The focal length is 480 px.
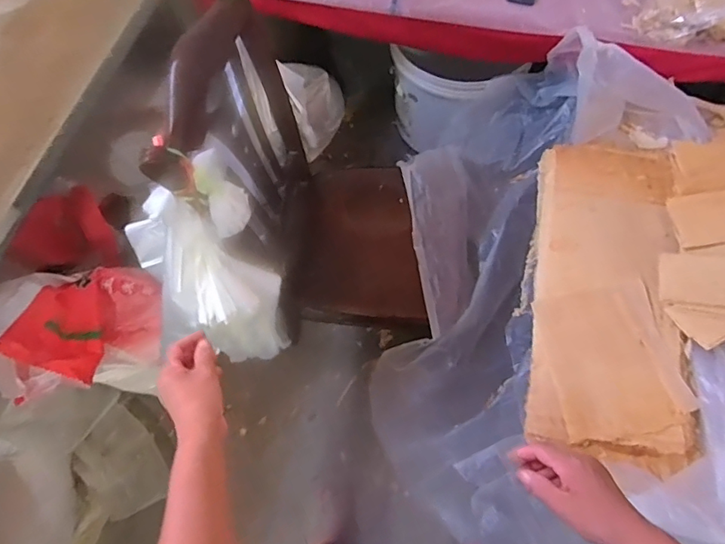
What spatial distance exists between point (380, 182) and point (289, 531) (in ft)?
3.112

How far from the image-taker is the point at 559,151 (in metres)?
1.128

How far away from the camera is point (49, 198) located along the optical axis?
4.536 ft

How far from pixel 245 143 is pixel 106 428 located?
3.046 ft

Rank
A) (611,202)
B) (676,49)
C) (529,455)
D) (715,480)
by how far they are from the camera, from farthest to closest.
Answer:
(676,49)
(611,202)
(715,480)
(529,455)

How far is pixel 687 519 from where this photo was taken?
2.401 ft

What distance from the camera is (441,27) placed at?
1.333 metres

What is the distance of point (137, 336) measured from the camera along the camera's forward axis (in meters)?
1.272

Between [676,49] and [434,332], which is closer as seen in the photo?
[434,332]

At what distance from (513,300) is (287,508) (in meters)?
0.818

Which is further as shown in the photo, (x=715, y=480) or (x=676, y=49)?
(x=676, y=49)

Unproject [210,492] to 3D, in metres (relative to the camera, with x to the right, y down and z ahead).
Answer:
(-0.145, 0.212, 0.461)

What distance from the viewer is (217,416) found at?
1.676 feet

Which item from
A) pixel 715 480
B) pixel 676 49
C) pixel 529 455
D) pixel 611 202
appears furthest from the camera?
pixel 676 49

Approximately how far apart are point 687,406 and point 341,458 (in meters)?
0.801

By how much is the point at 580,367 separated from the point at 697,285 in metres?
0.272

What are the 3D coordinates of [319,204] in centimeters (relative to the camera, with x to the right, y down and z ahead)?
(-12.0, -19.0, 134.9)

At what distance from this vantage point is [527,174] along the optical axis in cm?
129.8

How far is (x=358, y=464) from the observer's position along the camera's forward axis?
4.061 ft

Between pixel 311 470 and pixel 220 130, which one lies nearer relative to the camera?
pixel 220 130

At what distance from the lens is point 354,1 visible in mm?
1329

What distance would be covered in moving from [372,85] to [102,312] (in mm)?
1380

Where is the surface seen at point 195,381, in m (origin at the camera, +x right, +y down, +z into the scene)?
(-0.182, 0.119, 0.526)
